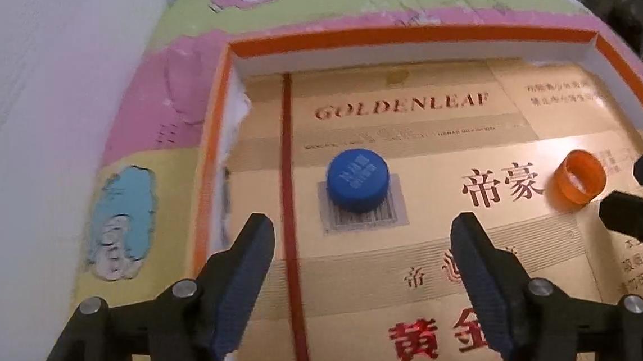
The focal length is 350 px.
Counting sideways only, which of the blue cap at (x=357, y=179) or the orange cap at (x=579, y=177) sits farther from the left side of the frame?
Answer: the orange cap
If the image were rotated by 180 degrees, would the blue cap at (x=357, y=179) lie to the left or right of the orange cap at (x=579, y=177)?
Answer: right
